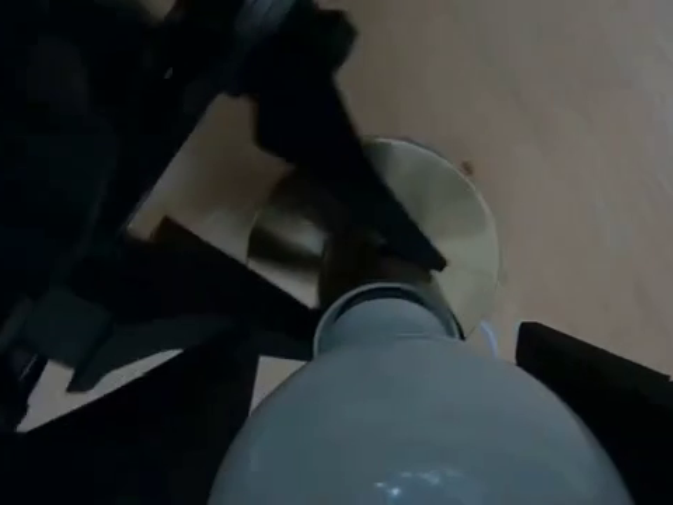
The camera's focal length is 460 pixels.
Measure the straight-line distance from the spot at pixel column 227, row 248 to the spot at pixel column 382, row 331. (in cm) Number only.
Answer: 10.9
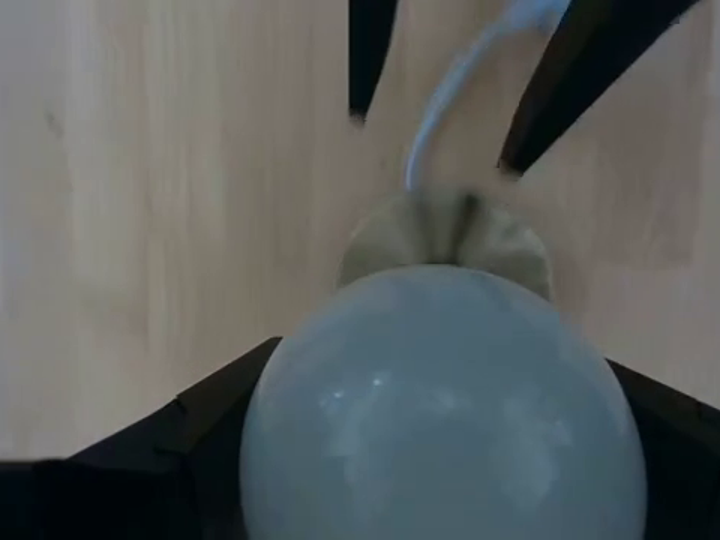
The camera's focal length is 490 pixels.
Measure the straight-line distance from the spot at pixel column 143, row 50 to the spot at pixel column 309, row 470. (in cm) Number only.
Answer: 24.1
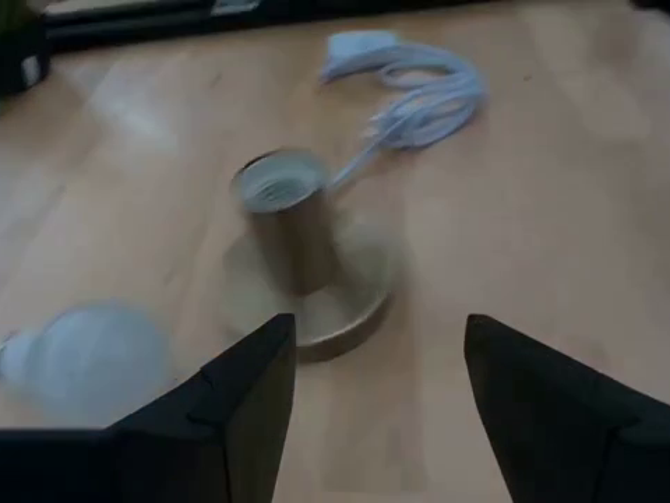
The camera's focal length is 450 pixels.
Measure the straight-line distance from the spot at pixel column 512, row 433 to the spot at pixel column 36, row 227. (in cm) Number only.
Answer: 34.7
